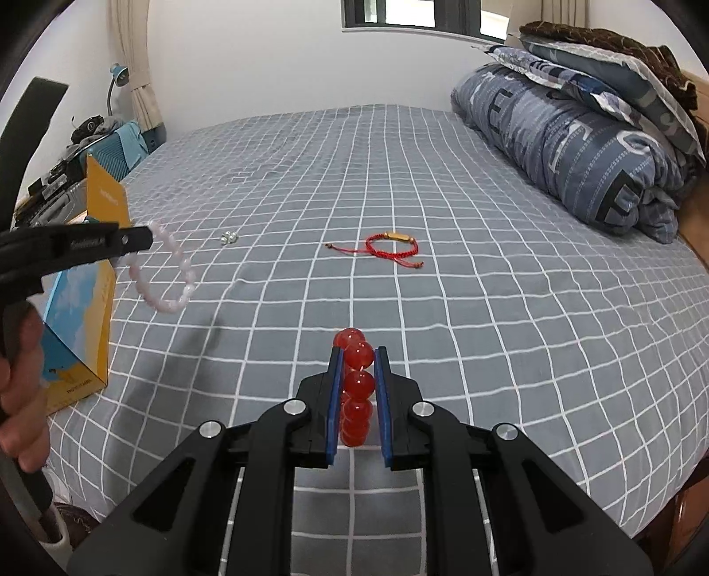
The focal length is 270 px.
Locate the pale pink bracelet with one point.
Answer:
(165, 276)

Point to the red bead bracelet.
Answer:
[356,390]

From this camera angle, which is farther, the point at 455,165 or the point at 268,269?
the point at 455,165

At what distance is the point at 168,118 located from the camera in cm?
92.5

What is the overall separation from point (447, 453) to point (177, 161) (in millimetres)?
1161

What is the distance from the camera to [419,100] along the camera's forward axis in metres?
0.944

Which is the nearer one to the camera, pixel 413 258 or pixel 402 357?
pixel 402 357

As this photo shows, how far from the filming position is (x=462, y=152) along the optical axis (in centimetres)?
70.6

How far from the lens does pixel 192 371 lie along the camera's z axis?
21.8 cm

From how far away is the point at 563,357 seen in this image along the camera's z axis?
0.215 meters

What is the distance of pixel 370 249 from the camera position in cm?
33.9

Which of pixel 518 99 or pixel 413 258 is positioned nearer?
pixel 413 258

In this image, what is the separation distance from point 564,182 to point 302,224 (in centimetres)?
53.8

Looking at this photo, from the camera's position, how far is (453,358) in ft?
0.758

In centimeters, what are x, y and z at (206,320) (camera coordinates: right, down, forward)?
(-17.0, 3.5, 26.3)

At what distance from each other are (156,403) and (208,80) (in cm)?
134.2

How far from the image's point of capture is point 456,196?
1.567ft

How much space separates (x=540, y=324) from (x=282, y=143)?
885mm

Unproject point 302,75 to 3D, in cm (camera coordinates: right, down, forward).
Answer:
(-24.8, -89.6, 86.7)
